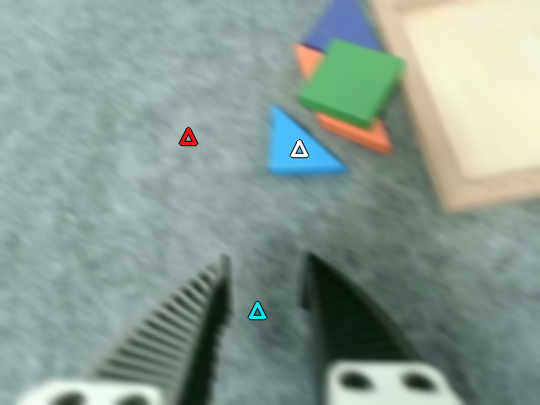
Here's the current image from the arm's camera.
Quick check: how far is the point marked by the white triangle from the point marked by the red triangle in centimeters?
Best guess: 5.2 centimetres.

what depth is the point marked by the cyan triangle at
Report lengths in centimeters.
I'd say 14.4 centimetres.

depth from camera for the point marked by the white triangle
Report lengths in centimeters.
I'd say 16.2 centimetres.

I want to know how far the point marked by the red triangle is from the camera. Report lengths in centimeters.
Looks like 17.6 centimetres.

